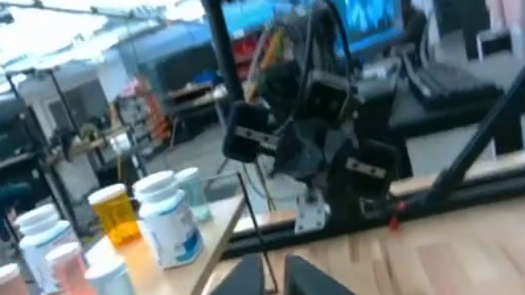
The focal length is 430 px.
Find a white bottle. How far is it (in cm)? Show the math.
Position in the image: (165, 216)
Edge pixels: (148, 176), (183, 264)
Span in pixels = √((183 - 148)² + (264 - 176)²) = 95 px
True span ≈ 8.7 cm
Depth = focal length · true span / span in pixels = 430 · 8.7 / 95 = 39.4 cm
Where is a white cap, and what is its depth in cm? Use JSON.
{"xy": [7, 273], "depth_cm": 35.1}
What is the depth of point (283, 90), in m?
0.507
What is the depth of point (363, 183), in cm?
46.7
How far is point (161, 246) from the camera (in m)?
0.389
